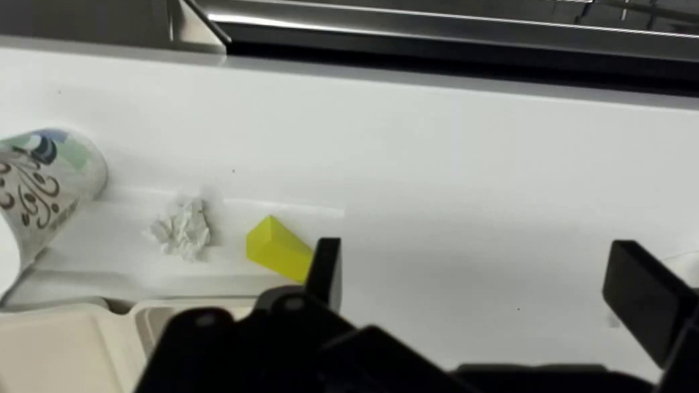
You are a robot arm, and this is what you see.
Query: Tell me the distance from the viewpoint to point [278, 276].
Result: 409 mm
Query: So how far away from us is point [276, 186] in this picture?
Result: 375 mm
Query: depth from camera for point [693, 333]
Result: 93 mm
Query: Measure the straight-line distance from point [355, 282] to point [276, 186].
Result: 103 mm
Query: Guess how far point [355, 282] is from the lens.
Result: 406 mm
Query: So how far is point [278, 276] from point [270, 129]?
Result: 125 mm
